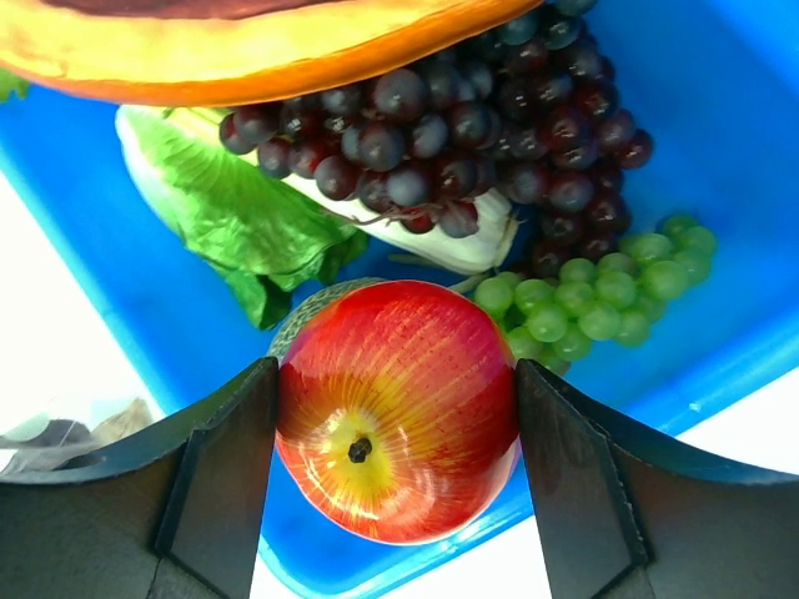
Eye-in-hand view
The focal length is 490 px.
Prompt: Pick the farther one: the blue tray at <708, 68> or the red-and-yellow apple at <397, 427>.
A: the red-and-yellow apple
B: the blue tray
Response: B

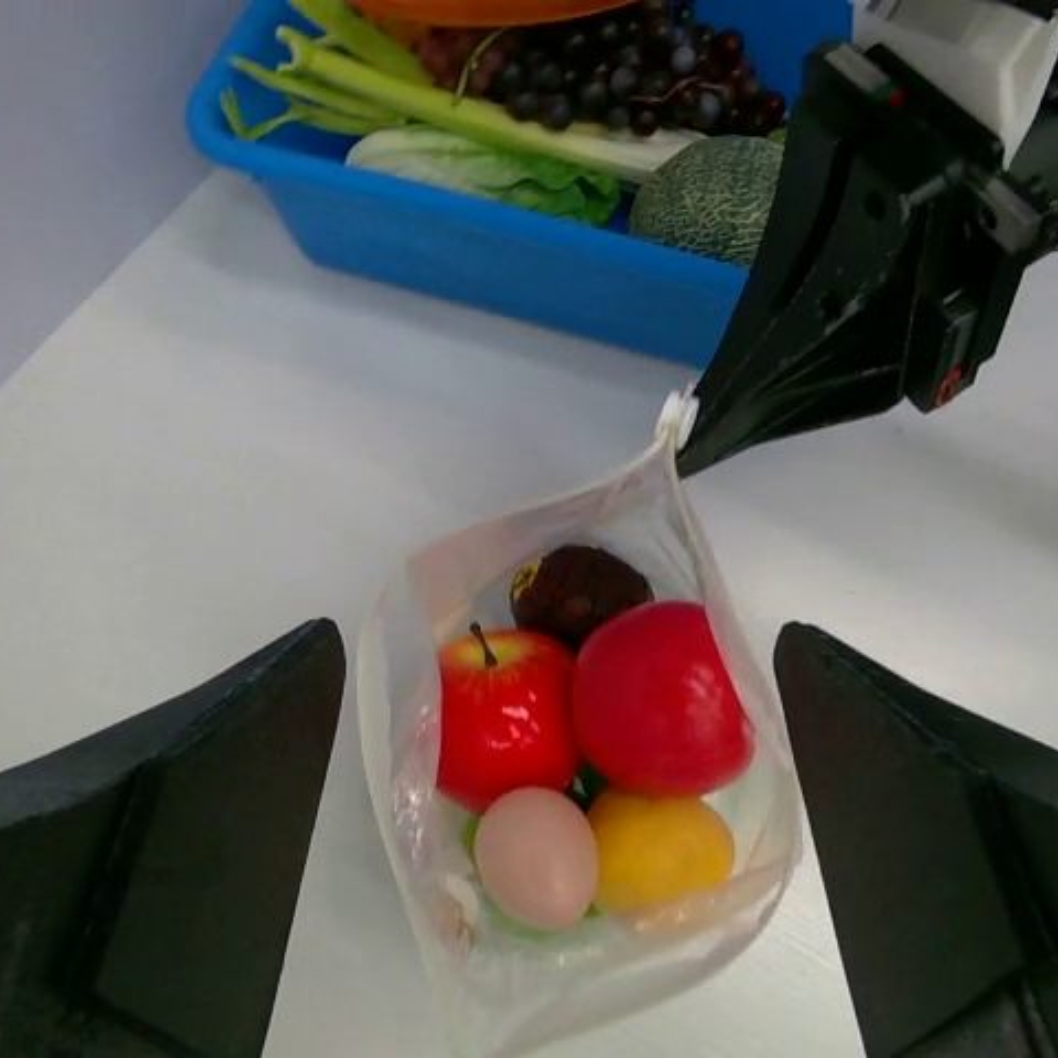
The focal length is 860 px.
Prompt: Pick the farther one: the blue tray at <600, 285> or the red fruit at <664, 726>.
A: the red fruit
B: the blue tray
Response: B

